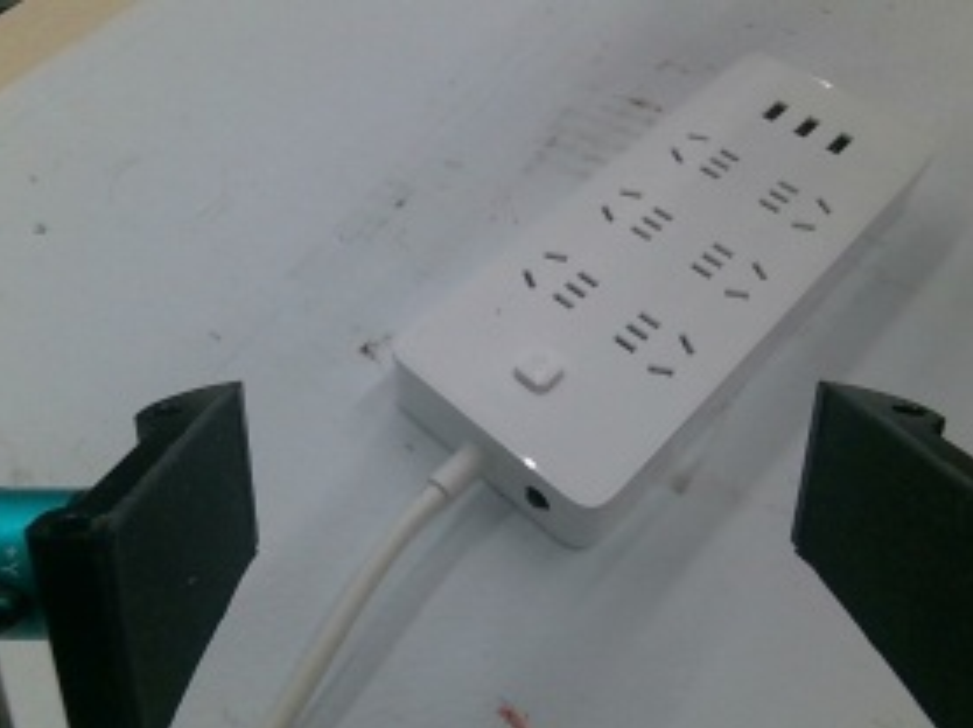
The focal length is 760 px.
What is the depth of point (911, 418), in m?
0.09
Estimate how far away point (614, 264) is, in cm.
25.8
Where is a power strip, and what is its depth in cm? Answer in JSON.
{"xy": [586, 351], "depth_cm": 23.9}
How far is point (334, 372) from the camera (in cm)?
27.4
